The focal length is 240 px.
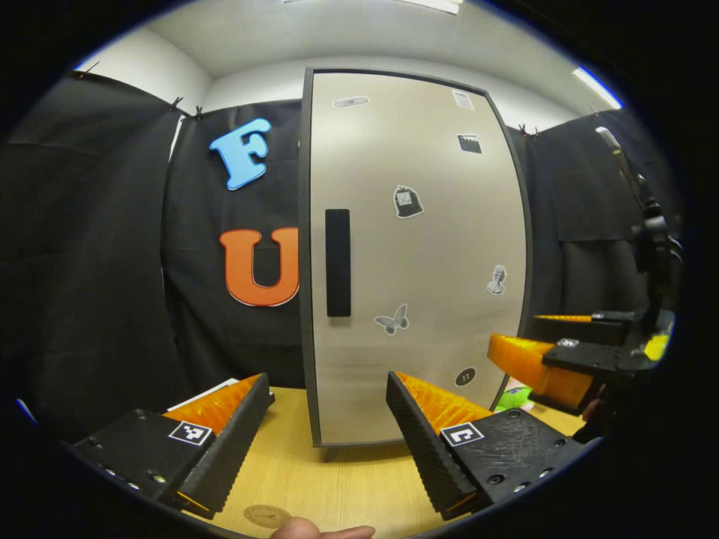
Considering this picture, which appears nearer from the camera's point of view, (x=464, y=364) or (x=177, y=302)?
(x=464, y=364)

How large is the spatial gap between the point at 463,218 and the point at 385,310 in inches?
7.17

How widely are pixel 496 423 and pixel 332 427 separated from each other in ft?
1.159

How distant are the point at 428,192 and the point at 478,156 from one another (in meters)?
0.130

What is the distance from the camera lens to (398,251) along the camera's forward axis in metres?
0.303

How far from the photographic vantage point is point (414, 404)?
0.338 ft

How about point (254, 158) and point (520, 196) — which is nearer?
point (520, 196)

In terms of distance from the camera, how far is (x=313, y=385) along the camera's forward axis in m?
0.307

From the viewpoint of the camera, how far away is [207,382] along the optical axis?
0.671 meters

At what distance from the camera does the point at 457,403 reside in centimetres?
9.8

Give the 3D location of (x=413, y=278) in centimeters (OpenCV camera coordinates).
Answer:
(7.1, 1.3, 30.8)

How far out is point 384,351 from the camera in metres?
0.311

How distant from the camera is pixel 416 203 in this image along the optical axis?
0.303 m

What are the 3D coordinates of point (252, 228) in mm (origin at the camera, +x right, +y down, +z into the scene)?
(-347, -154, 718)

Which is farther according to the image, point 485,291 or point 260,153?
point 260,153

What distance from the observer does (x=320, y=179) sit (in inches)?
11.39

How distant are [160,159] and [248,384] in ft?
3.111

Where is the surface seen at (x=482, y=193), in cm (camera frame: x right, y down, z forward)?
(18.7, -12.8, 31.0)

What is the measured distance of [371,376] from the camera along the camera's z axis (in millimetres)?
313

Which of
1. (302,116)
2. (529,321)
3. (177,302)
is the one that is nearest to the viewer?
(302,116)

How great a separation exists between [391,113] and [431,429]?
1.347ft

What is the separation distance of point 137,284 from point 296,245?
1.864ft

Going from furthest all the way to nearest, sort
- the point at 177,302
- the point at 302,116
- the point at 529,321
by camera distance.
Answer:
the point at 529,321, the point at 177,302, the point at 302,116
